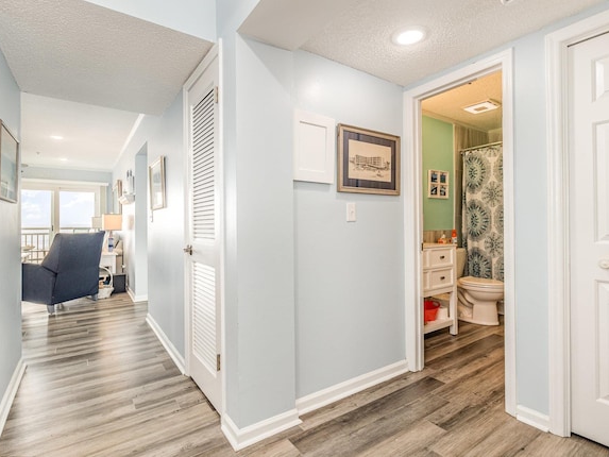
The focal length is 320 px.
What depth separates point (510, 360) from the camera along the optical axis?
188cm

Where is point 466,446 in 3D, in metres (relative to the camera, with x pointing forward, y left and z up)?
(1.61, -0.80, -1.08)

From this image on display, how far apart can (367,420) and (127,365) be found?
191cm

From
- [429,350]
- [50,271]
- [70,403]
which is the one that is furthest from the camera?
[50,271]

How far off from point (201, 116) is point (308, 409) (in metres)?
1.93

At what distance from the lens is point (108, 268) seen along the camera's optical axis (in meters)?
5.35

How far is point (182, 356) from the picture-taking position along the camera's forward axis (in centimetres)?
251

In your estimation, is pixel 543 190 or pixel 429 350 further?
pixel 429 350

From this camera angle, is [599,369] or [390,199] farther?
[390,199]

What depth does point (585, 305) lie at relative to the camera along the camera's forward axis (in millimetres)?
1662

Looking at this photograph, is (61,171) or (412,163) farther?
(61,171)

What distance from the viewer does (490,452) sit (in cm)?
158

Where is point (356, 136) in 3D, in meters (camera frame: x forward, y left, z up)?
(2.16, -0.35, 0.61)

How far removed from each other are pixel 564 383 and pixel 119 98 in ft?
11.4

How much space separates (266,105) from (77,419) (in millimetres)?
2060

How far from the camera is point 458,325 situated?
3.50 meters

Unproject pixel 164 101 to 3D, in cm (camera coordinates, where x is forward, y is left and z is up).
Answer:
(271, 118, 107)

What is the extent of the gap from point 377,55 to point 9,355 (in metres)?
2.99

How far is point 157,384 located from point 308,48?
244cm

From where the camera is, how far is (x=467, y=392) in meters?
2.13

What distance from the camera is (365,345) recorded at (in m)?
2.21

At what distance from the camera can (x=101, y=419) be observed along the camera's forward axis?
6.01 ft

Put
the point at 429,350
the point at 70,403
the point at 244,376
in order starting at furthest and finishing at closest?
1. the point at 429,350
2. the point at 70,403
3. the point at 244,376
